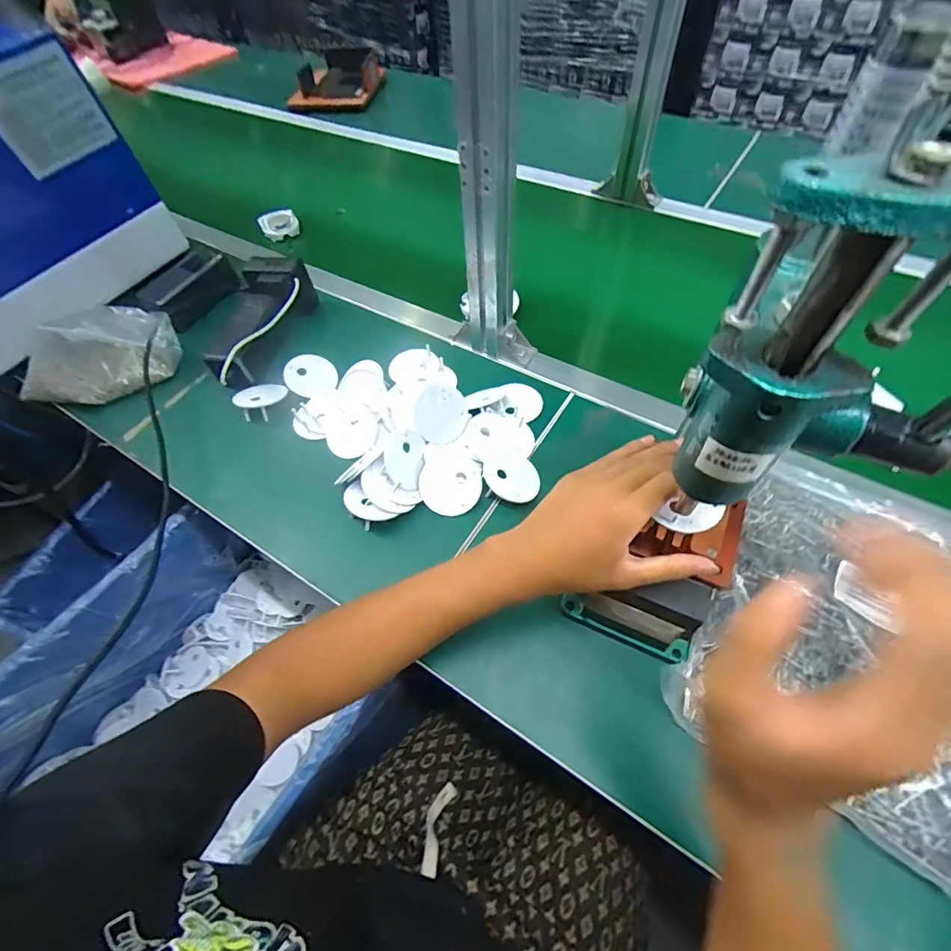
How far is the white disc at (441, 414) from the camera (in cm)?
49.9
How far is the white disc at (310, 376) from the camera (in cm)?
57.9
